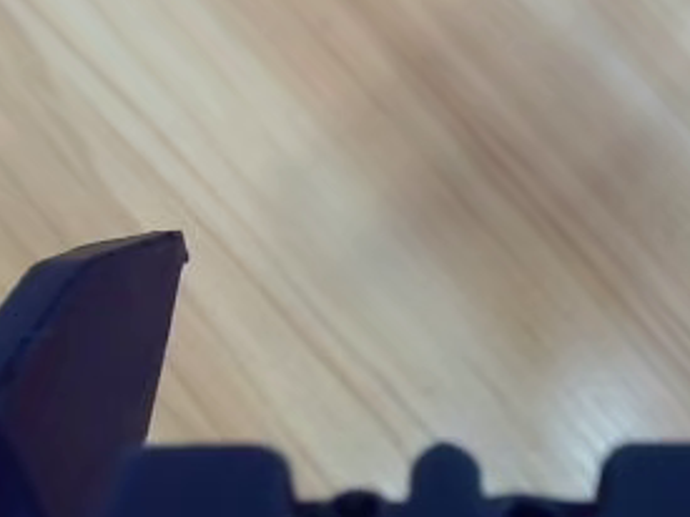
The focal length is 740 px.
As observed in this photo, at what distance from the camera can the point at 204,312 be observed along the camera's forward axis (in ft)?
0.842

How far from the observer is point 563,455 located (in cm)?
22.9

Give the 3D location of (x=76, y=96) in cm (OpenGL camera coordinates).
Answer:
(-9.0, 5.5, -26.9)

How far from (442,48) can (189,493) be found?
209 mm

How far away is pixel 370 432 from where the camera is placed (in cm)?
24.3

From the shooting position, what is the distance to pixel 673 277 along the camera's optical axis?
0.223m

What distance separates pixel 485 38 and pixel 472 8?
0.011 meters

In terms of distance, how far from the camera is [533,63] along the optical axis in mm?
236

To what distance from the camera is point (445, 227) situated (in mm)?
240

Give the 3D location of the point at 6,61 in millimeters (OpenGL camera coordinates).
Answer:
(-116, 68, -275)

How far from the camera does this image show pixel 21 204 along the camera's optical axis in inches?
10.71

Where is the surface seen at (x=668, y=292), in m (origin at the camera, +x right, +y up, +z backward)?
(0.101, -0.011, -0.223)

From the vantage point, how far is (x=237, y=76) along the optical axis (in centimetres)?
25.7

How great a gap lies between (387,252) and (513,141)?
5.4 centimetres

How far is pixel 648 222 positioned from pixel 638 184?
1.2 cm

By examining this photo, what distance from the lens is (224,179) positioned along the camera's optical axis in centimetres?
25.7

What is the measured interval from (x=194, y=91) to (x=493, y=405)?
0.144 m

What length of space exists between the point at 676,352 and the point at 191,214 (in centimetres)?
16.4
